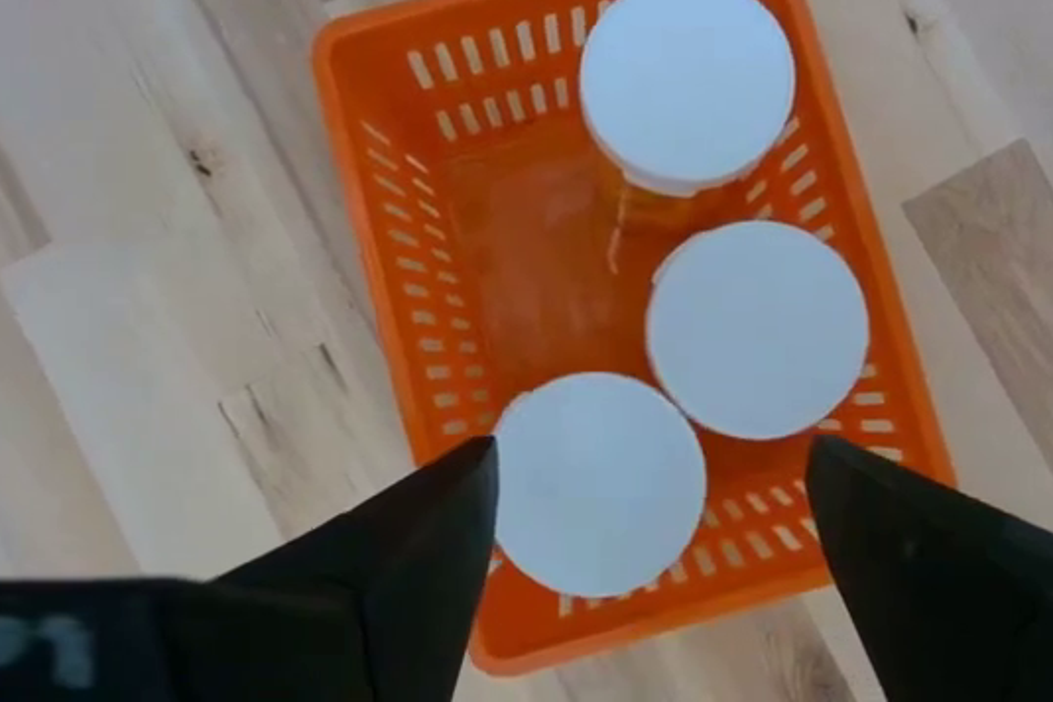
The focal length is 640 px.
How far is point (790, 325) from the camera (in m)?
0.129
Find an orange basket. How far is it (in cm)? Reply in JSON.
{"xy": [510, 311], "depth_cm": 19.8}
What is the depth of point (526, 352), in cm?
19.7
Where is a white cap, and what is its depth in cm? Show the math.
Pixel: (756, 305)
Opposite edges: (648, 330), (867, 330)
Size in the image = 867 − 648 = 219 px
Actual size ≈ 4.4 cm
Depth = focal length × actual size / size in the image = 640 × 4.4 / 219 = 12.9 cm
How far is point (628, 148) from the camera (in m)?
0.133
